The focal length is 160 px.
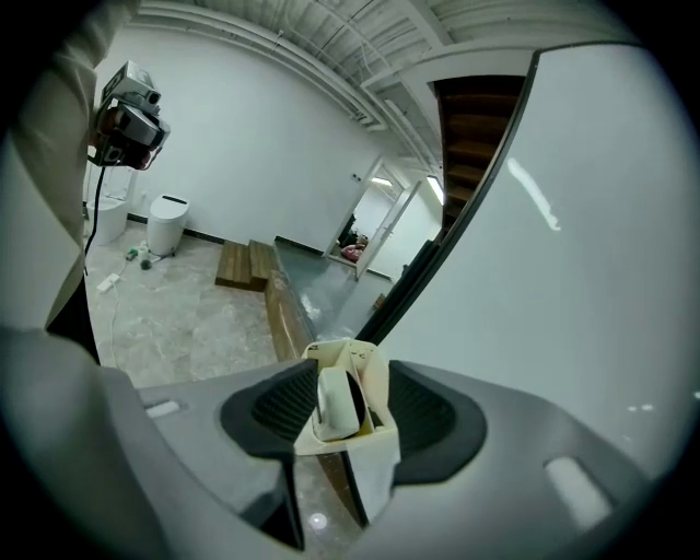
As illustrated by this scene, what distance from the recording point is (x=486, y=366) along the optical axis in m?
0.10

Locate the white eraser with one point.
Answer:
(337, 404)

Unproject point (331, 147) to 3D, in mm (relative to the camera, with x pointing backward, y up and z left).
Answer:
(-2030, 1952, 283)

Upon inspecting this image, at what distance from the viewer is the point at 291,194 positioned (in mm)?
2157

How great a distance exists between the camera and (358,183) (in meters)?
2.55

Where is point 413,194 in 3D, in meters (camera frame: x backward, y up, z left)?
(-2.415, 1.398, -1.020)

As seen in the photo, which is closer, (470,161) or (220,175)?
(470,161)

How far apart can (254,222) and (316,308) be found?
1.65 meters

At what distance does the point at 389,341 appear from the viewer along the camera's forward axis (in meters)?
0.22

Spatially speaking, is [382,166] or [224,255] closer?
[224,255]

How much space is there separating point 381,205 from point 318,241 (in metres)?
1.93

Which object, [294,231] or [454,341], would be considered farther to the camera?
[294,231]

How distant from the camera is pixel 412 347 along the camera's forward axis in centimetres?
18.0

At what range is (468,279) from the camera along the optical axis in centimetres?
15.0

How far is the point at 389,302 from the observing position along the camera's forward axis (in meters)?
0.24

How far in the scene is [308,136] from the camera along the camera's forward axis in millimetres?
1803

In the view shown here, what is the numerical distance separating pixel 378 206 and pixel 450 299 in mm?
4030

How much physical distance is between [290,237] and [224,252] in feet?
3.39
